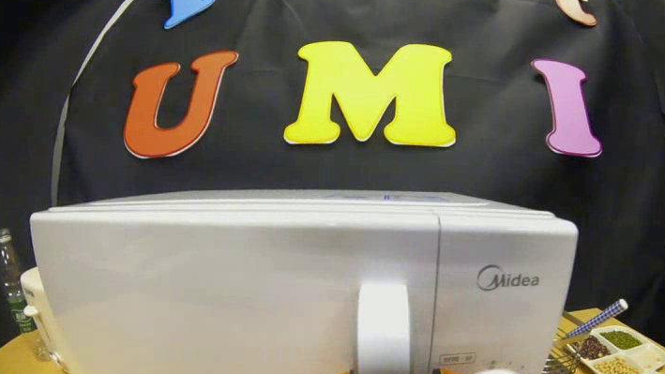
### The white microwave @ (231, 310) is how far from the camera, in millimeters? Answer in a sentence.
The estimated depth of the white microwave @ (231, 310) from the camera is 126 mm.

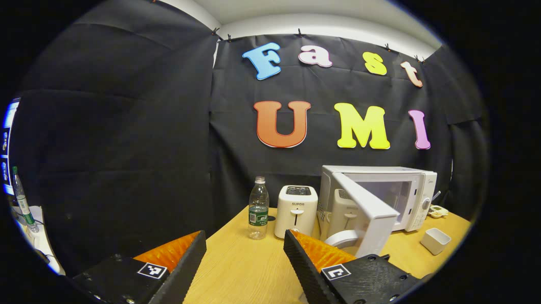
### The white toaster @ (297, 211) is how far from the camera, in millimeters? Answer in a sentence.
The estimated depth of the white toaster @ (297, 211) from the camera is 427 mm.

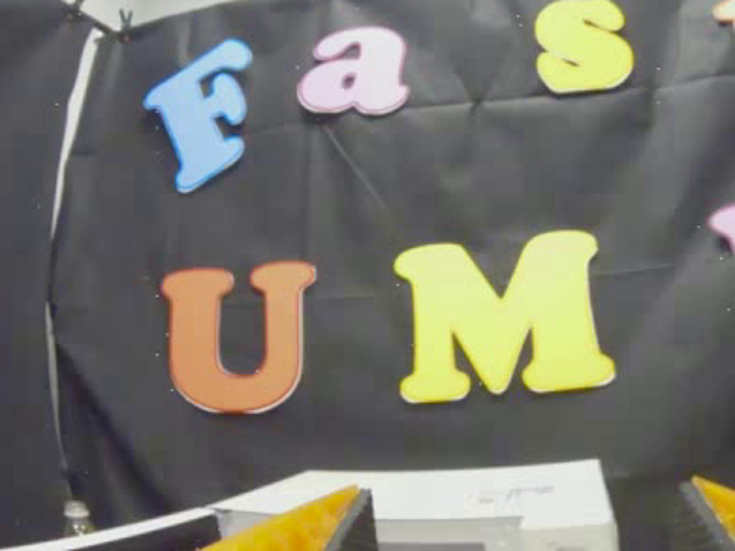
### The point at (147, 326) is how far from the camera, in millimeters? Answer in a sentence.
The estimated depth of the point at (147, 326) from the camera is 1088 mm.

